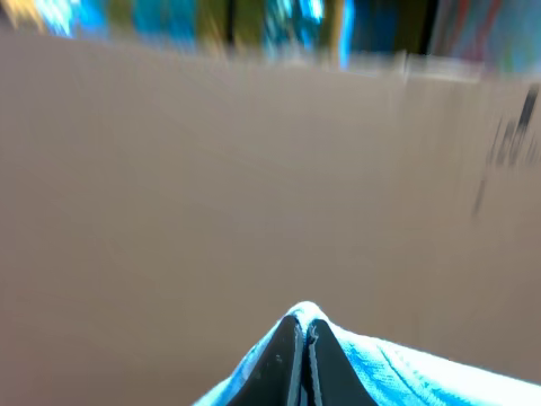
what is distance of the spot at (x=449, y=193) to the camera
0.594 m
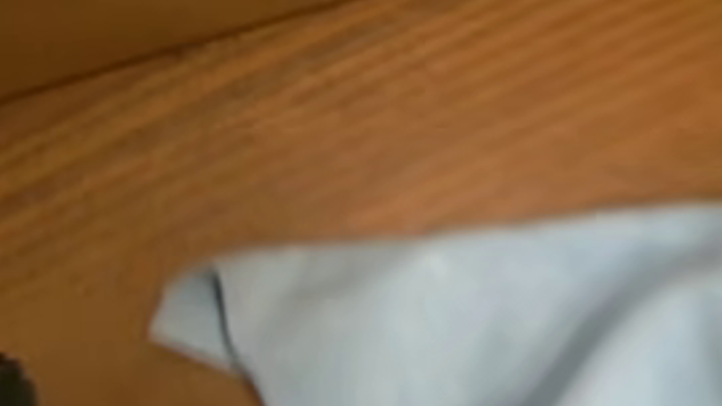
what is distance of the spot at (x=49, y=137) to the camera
0.270 m
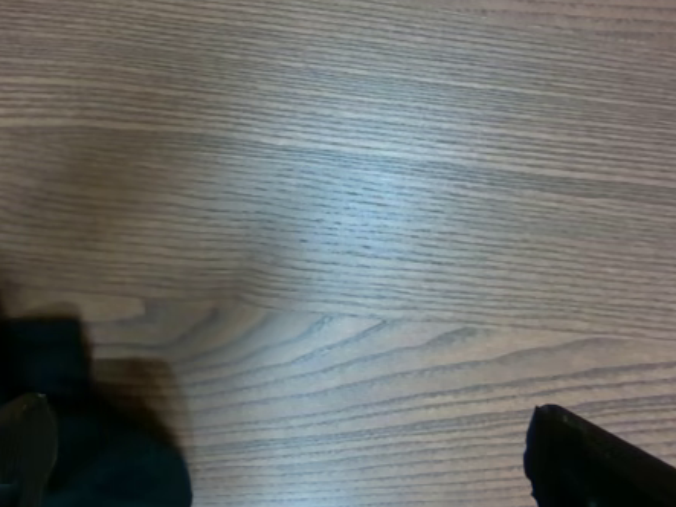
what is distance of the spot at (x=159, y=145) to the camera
0.250 m
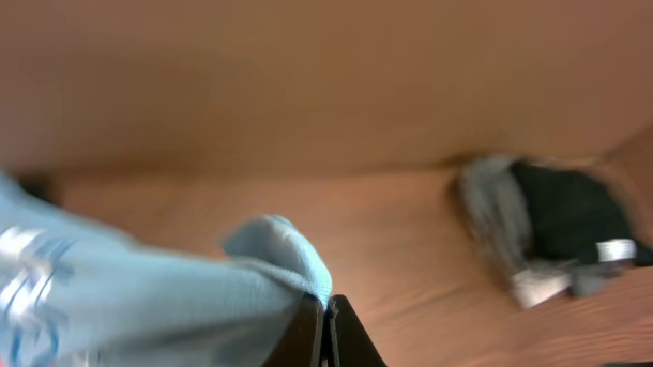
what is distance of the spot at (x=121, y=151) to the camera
0.492 m
